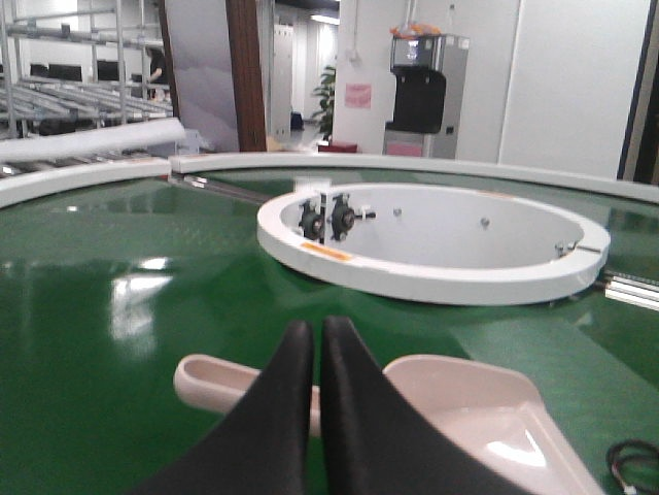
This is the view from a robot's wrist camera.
Along the camera's viewing axis, pixel [640, 308] is 65.6 cm out.
Pixel [179, 242] and pixel [515, 41] differ in depth, and the closer of them is pixel [179, 242].
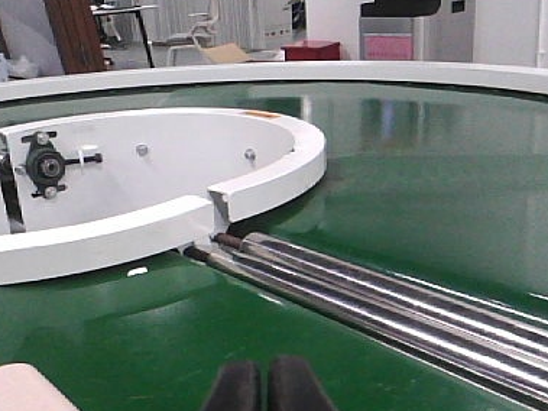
Along the camera's viewing axis, pixel [136, 356] is 49.8 cm out.
Pixel [54, 379] and pixel [48, 9] differ in depth, and the closer of them is pixel [54, 379].
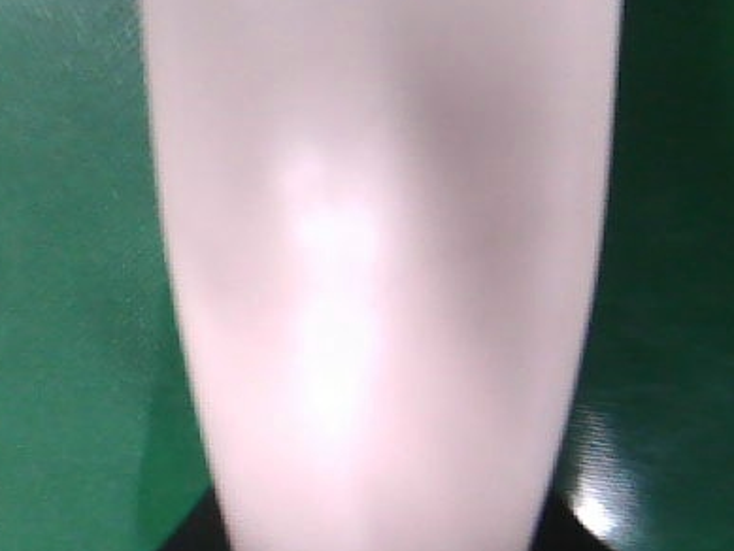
Along the camera's viewing axis, pixel [442, 214] is 7.4 cm out.
Pixel [136, 246] and pixel [595, 119] differ in depth, and the closer of them is pixel [595, 119].
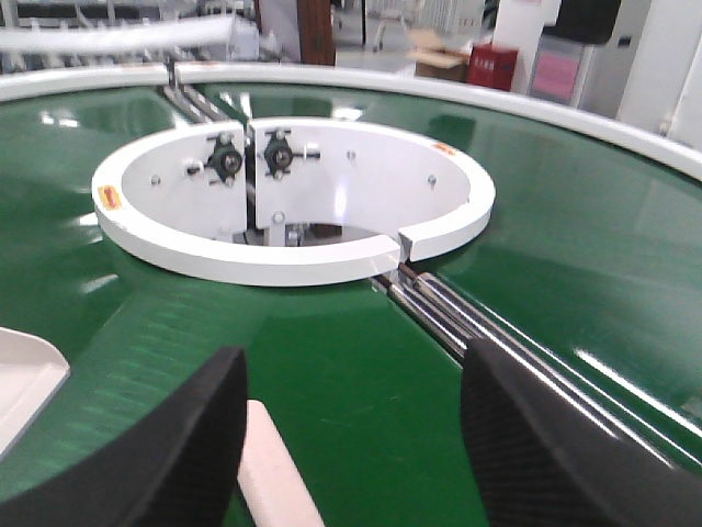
Along the camera's viewing axis, pixel [569, 336] is 63.1 cm out.
Pixel [522, 395] and pixel [631, 187] differ in depth, and the closer of them is pixel [522, 395].
